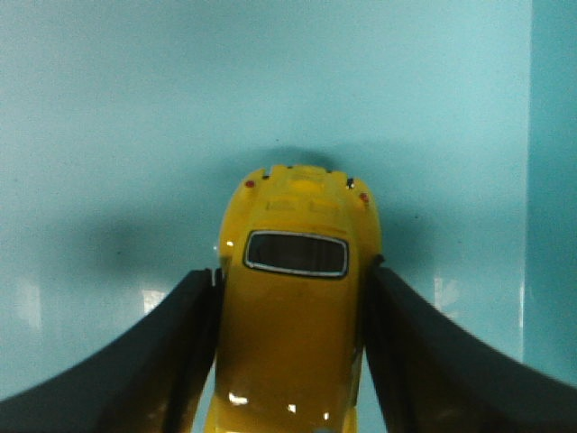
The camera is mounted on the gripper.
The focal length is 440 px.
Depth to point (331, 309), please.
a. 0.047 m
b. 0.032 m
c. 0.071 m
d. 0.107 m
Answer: d.
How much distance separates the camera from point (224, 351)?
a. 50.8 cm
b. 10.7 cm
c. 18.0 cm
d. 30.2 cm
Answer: b.
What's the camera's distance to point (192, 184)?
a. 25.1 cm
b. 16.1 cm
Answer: b.
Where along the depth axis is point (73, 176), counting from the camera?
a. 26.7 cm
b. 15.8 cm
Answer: b.
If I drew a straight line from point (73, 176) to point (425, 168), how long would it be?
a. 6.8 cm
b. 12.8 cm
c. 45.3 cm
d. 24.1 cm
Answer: b.
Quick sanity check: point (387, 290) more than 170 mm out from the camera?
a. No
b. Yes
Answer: a.
